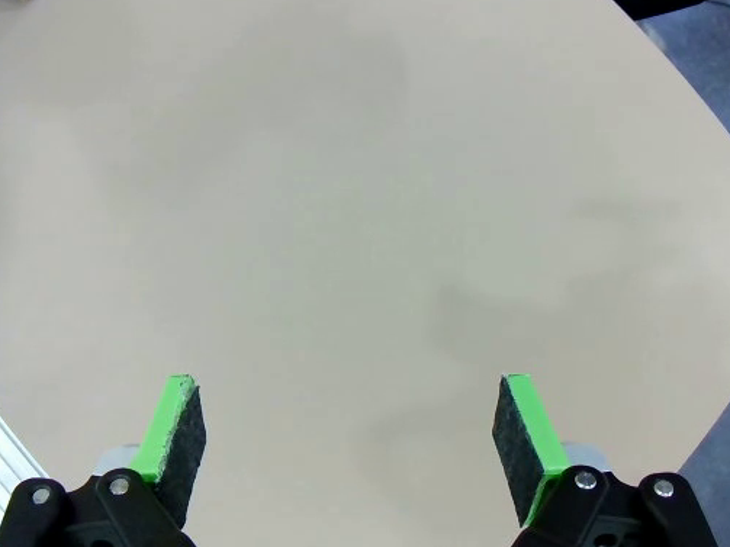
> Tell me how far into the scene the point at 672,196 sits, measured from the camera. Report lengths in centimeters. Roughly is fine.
about 37 cm
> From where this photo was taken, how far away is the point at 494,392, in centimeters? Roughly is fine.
about 36 cm
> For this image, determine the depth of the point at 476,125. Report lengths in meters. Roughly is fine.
about 0.36 m
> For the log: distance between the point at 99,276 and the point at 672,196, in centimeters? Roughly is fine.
about 44 cm
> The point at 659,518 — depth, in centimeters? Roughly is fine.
about 8 cm
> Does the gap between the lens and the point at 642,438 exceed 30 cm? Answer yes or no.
yes
